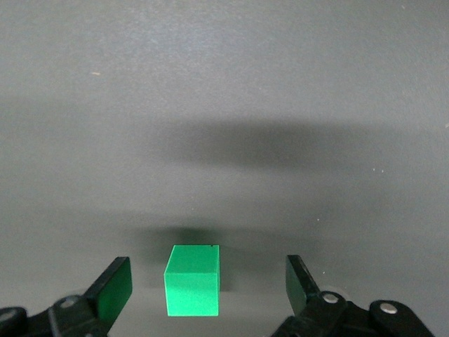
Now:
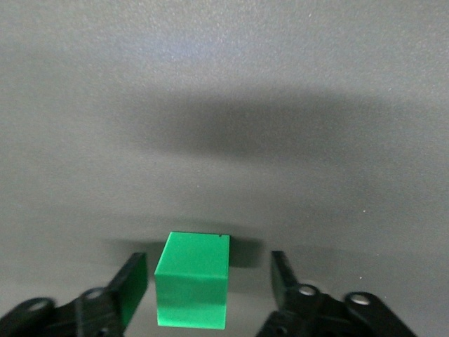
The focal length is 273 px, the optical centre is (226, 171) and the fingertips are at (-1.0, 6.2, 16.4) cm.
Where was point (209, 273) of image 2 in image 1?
[204, 272]
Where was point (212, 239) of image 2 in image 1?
[206, 248]
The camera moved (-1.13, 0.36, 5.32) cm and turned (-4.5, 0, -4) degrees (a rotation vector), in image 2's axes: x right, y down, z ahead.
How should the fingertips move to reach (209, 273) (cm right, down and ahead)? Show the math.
Match in image 1: (204, 272)
Lens distortion: small
Without the rotation = (204, 272) rotated by (4.5, 0, 4) degrees = (198, 247)
Disparity in y = 247 − 273 = -26 px
Pixels from centre = 247 − 171 = 76 px
Depth = (focal length × move down − pixels from centre × move ahead) / disparity = (273 × 0.36 − 76 × 5.32) / (-26) = (98.28 − 404.32) / (-26) = -306.04 / (-26) = 11.8 cm
Right of the camera = (x − centre x) × depth / focal length = (209 − 226) × 11.8 / 273 = -0.7 cm
Down from the camera = (y − centre y) × depth / focal length = (273 − 171) × 11.8 / 273 = 4.4 cm
From the fingertips = (right, down, depth) − fingertips = (-0.7, 4.4, 11.8) − (-1.0, 6.2, 16.4) = (0.3, -1.8, -4.6) cm
Between the fingers? no
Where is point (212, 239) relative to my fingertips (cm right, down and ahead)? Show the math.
Match in image 1: (206, 248)
Lens distortion: small, but there's too little parallax to triangulate reliably
Depth ≈ 15.1 cm
Right of the camera = (x − centre x) × depth / focal length = (212 − 226) × 15.1 / 273 = -0.8 cm
Down from the camera = (y − centre y) × depth / focal length = (239 − 171) × 15.1 / 273 = 3.8 cm
From the fingertips = (right, down, depth) − fingertips = (-0.8, 3.8, 15.1) − (-1.0, 6.2, 16.4) = (0.2, -2.4, -1.3) cm
Between the fingers? no
